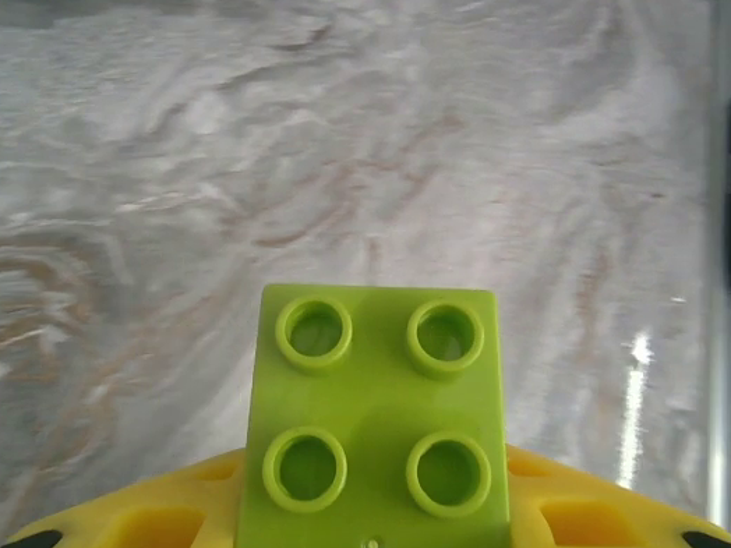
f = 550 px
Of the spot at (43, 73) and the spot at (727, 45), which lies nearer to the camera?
spot at (43, 73)
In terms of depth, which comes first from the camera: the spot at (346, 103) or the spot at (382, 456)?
spot at (382, 456)
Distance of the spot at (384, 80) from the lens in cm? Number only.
28
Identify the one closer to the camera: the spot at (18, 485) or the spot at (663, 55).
spot at (18, 485)
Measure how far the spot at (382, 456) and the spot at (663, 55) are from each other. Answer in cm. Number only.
48
